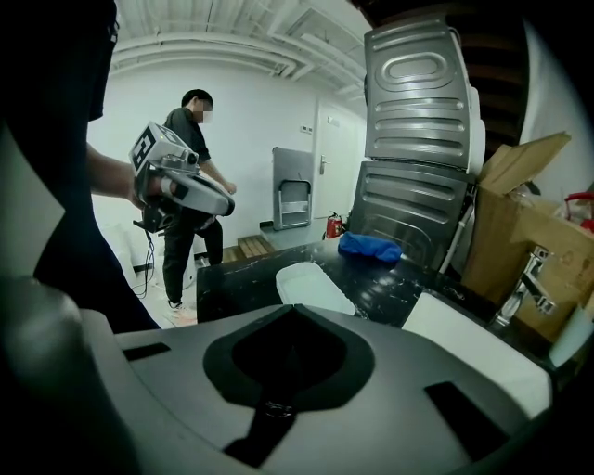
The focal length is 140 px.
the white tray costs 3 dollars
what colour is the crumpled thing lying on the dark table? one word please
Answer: blue
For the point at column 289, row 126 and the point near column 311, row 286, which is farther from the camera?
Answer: The point at column 289, row 126
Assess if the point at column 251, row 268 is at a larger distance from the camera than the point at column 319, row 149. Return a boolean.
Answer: False
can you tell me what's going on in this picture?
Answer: it's a wide-angle view of a white-walled room with a dark marbled table, some grey panels and cardboard on the right, and people on the left, one of them holding a handheld device.
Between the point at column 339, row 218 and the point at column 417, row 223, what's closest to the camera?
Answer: The point at column 417, row 223
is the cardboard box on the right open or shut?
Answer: open, with a flap sticking up
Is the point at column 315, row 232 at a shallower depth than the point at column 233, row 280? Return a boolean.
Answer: False
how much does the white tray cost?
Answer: 3 dollars
